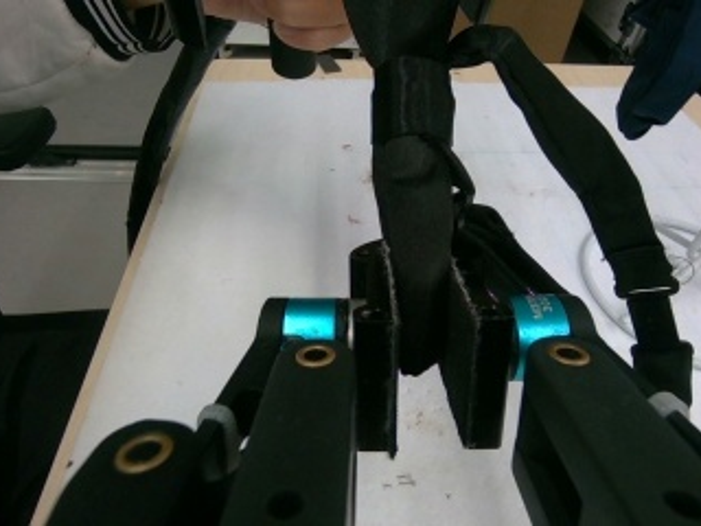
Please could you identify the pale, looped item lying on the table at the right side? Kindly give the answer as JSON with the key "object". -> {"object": "coiled cable"}
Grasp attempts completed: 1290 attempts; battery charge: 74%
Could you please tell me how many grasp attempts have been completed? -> 1290 grasp attempts have been completed.
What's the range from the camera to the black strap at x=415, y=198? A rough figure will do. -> 8 centimeters.
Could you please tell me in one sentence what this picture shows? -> A black gripper with two flat jaws is positioned around a black strap above a white tabletop, with part of a person's hand visible at the top.
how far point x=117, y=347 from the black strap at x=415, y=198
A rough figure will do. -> 25 centimeters.
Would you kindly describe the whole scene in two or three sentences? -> The view looks past a gripper's black linkages and padded jaws, which are on either side of a hanging black fabric strap. Beneath them is a white work surface with a light wooden edge and a few small marks. A person's hand and a light sleeve with a striped cuff appear at the top left, and a coiled pale cable lies on the right.
